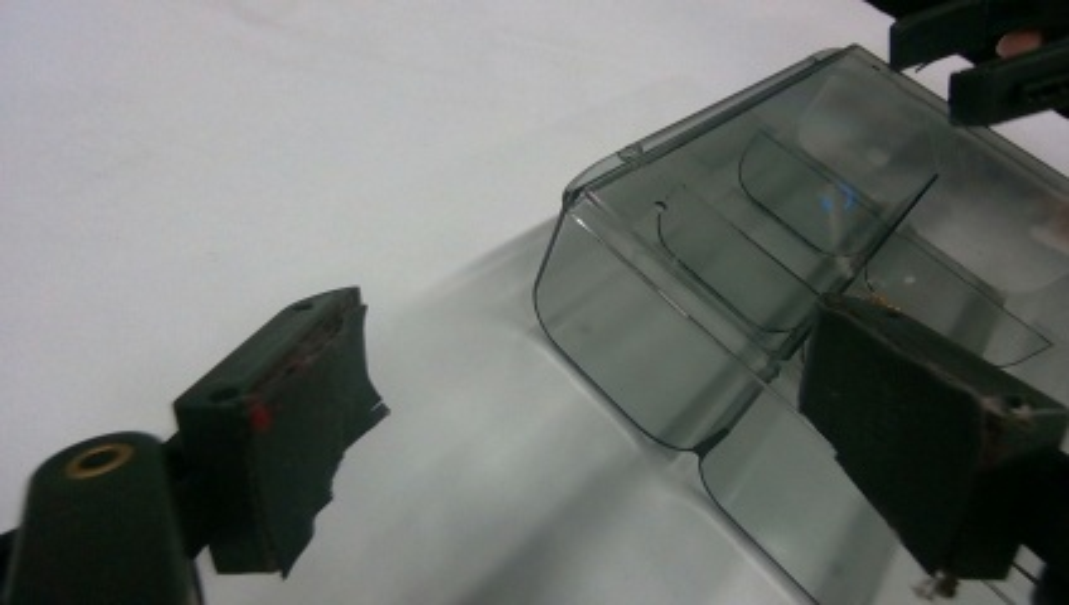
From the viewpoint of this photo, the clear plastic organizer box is 8.6 inches away.
